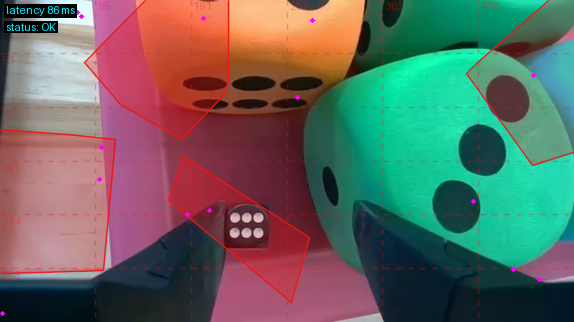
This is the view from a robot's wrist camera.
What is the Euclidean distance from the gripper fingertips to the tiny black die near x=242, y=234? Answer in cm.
2.0 centimetres
